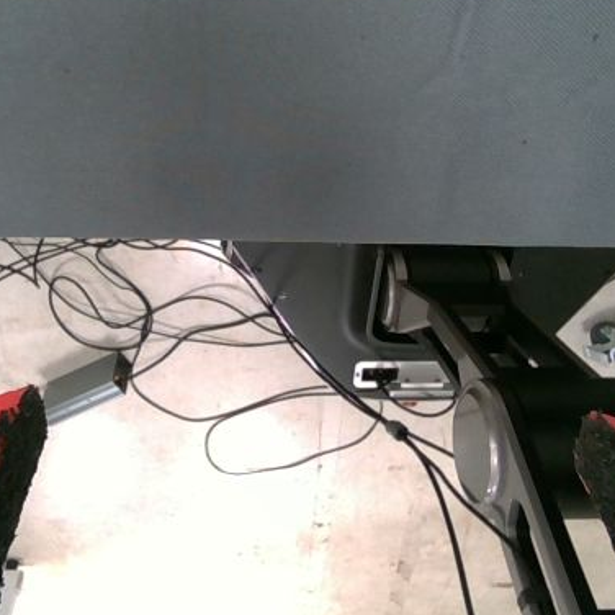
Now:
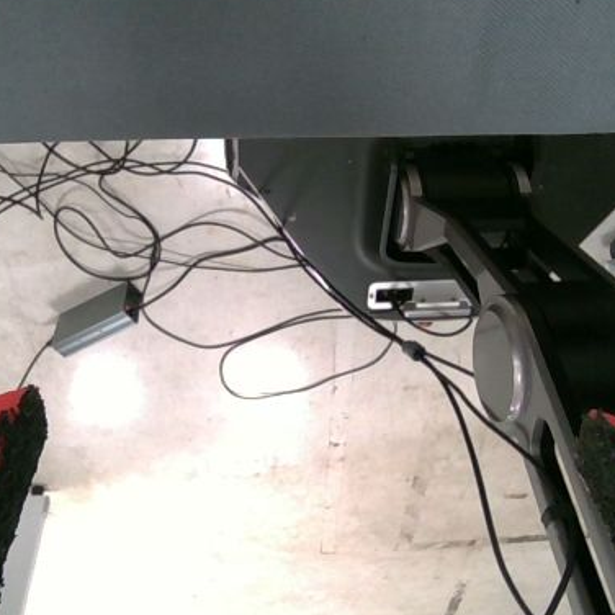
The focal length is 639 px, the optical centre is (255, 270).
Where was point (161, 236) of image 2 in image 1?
[153, 308]
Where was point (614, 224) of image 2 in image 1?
[594, 311]
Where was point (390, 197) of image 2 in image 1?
[376, 279]
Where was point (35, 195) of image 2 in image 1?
[33, 264]
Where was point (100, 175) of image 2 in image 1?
[98, 248]
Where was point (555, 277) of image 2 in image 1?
[533, 363]
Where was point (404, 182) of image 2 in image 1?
[390, 266]
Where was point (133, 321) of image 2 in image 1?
[121, 391]
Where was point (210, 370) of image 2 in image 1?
[195, 443]
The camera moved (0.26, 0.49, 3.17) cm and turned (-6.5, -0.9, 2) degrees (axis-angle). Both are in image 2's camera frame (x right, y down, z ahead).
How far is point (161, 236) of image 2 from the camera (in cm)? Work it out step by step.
Match in image 1: (153, 308)
Lens distortion: small
Without the rotation = (153, 308) rotated by (6.5, 0.9, -2) degrees = (163, 239)
Shift in y = 239 - 236 = 3 px, too small to triangulate
Depth ≈ 132.3 cm
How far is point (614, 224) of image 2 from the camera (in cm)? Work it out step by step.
Match in image 1: (594, 311)
Lens distortion: small
Without the rotation = (594, 311) rotated by (6.5, 0.9, -2) degrees = (607, 226)
Shift in x = 607 - 614 = -7 px, too small to triangulate
Depth ≈ 131.7 cm
